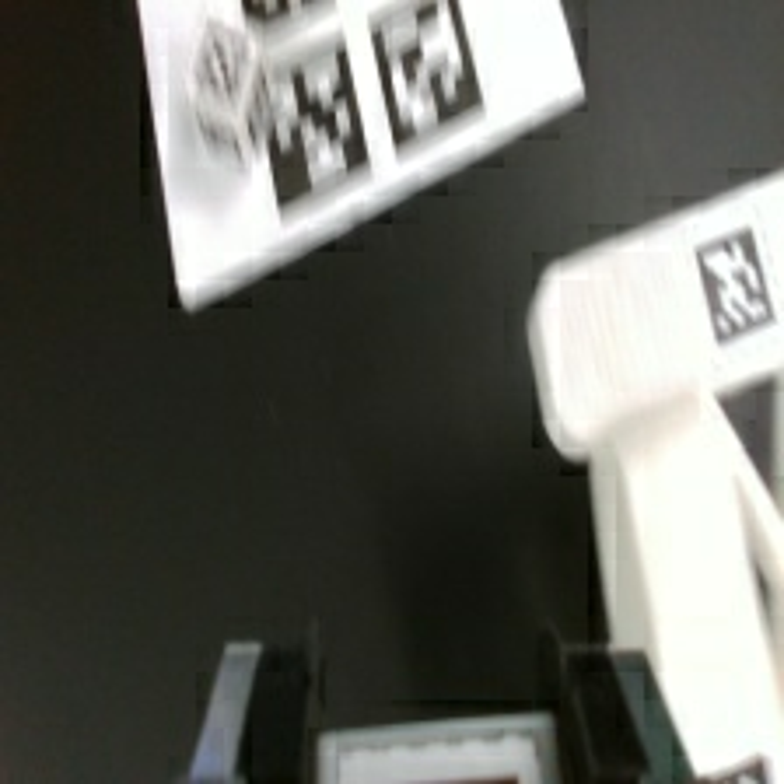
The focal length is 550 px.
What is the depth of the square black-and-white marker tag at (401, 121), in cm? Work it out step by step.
True span ~ 21.5 cm
Endpoints: (159, 155), (582, 97)
Apparent span = sqrt((582 - 159)**2 + (155 - 97)**2) = 427 px
Distance = focal length * true span / apparent span = 550 * 21.5 / 427 = 27.7 cm
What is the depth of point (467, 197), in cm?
27.5
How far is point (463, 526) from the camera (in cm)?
25.2
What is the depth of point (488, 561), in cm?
24.9
